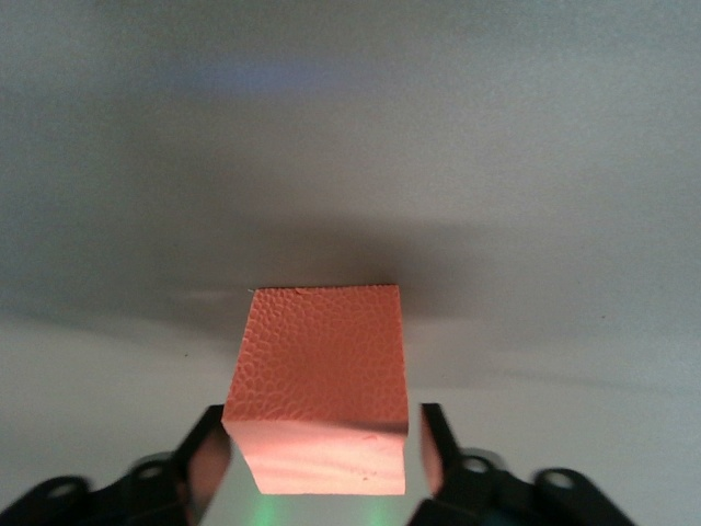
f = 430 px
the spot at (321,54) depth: 123 mm
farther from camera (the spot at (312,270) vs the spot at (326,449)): the spot at (312,270)
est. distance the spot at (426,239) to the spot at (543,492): 94 mm
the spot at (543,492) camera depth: 99 mm
